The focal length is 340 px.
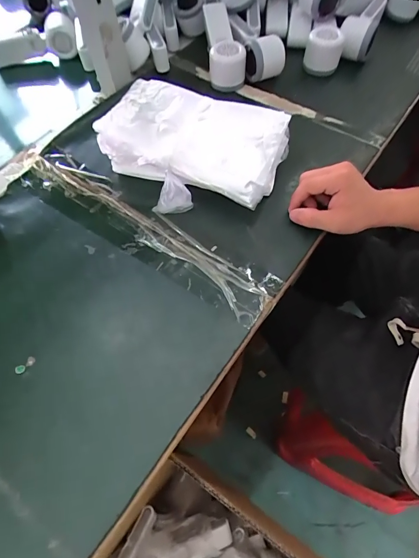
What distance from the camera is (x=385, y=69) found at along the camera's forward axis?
2.087 ft

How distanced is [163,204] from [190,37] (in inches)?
15.26

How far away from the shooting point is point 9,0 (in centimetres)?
81.9

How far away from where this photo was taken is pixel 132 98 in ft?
1.59

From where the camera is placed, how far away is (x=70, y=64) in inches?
26.37

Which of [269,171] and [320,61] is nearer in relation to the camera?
[269,171]

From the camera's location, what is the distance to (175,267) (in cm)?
42.5

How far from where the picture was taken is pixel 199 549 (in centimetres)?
60.3

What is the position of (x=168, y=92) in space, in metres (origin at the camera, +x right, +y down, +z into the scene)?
(-0.060, -0.268, 0.498)

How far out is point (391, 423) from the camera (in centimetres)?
47.5

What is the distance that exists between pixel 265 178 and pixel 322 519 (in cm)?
92.2

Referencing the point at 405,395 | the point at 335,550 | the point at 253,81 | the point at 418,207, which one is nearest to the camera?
the point at 418,207

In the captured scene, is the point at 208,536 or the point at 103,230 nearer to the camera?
the point at 103,230

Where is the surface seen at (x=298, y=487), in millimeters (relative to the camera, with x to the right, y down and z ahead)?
(244, 570, 933)

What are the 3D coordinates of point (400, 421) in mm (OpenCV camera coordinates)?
(260, 195, 468)

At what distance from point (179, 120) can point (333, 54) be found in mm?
318

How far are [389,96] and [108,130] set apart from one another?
1.722 feet

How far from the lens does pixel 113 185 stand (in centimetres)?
48.8

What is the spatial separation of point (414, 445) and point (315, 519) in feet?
2.02

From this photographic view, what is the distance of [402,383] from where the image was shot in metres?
0.49

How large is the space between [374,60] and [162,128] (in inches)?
17.35

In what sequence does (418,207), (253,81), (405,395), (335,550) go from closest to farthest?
(418,207) < (405,395) < (253,81) < (335,550)

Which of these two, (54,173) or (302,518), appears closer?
(54,173)
